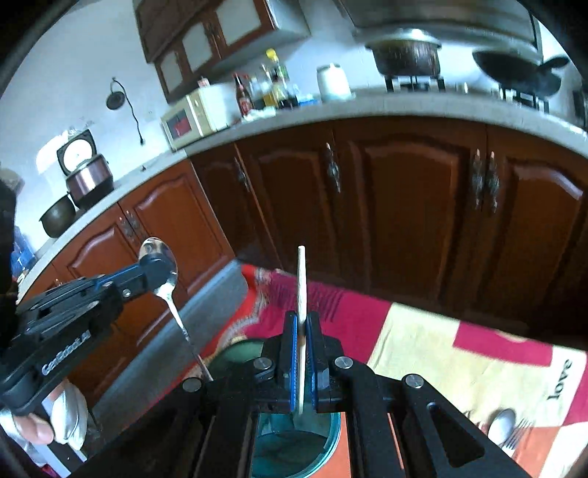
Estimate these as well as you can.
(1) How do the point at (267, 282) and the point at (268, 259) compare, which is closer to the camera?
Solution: The point at (267, 282) is nearer.
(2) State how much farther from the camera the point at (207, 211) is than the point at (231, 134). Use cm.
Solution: Approximately 42.8cm.
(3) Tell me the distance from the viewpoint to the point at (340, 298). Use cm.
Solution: Estimated at 29.9cm.
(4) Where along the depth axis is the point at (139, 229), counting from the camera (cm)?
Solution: Roughly 86.1cm.
